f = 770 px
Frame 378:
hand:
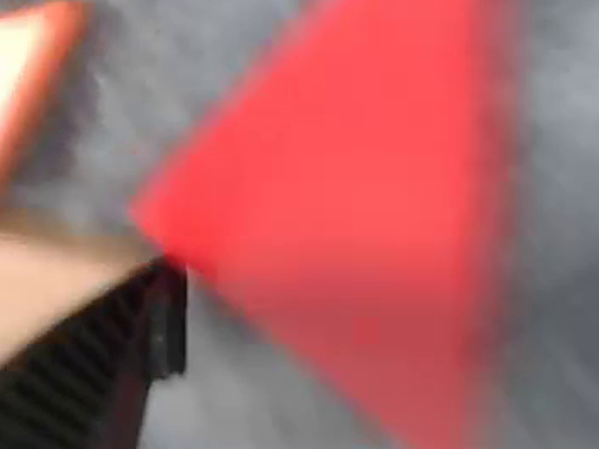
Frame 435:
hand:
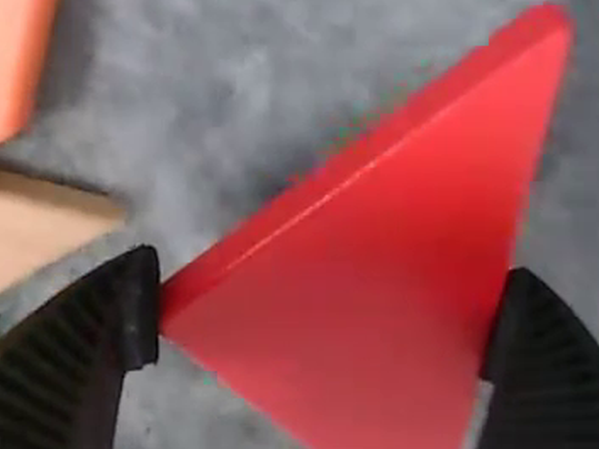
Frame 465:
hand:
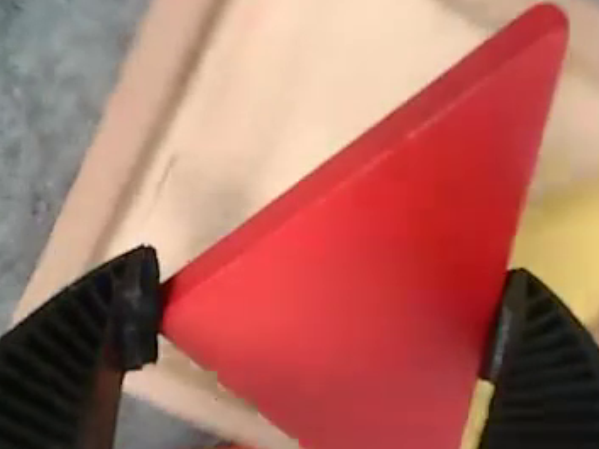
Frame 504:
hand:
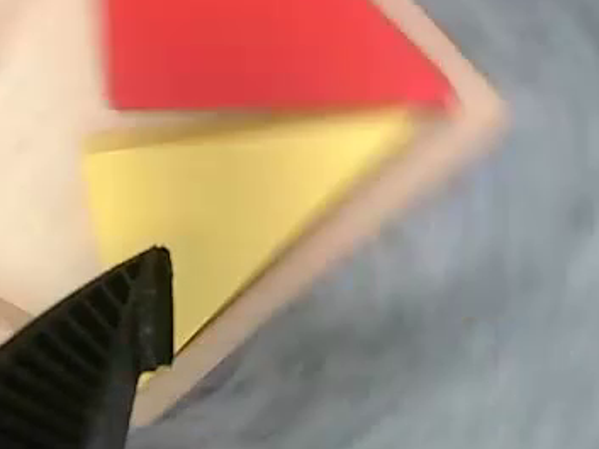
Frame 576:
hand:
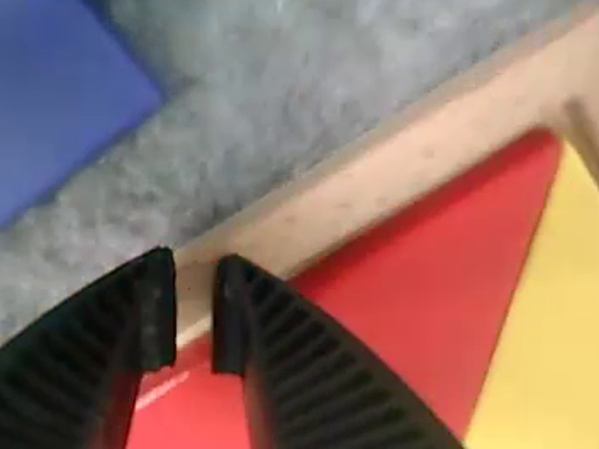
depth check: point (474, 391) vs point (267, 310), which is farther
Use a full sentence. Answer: Between point (474, 391) and point (267, 310), the more distant from the lens is point (474, 391).
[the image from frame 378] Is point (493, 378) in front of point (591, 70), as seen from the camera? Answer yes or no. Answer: No.
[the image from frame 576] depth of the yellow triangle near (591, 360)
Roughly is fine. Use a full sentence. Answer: The distance from the camera to the yellow triangle near (591, 360) is 15 cm.
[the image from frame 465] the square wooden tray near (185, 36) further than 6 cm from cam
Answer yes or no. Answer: Yes.
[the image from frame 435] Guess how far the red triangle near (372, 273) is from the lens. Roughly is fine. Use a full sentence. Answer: The z-distance from the camera to the red triangle near (372, 273) is 12 cm.
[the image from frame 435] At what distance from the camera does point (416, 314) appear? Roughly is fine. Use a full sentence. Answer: The z-distance from the camera to point (416, 314) is 12 cm.
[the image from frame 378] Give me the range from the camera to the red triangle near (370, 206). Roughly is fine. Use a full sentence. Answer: From where the picture was taken, the red triangle near (370, 206) is about 10 cm away.
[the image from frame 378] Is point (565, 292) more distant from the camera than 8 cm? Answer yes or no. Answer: Yes.
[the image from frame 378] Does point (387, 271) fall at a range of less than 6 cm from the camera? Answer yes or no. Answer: No.
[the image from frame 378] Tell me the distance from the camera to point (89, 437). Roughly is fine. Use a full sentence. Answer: The camera's distance to point (89, 437) comes out to 9 cm.
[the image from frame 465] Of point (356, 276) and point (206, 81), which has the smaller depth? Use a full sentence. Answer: Between point (356, 276) and point (206, 81), the lens is nearest to point (356, 276).
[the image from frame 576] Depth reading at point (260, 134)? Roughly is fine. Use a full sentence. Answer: Point (260, 134) appears at a camera distance of 14 cm.
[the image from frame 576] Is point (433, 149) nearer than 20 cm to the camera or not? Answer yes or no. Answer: Yes.
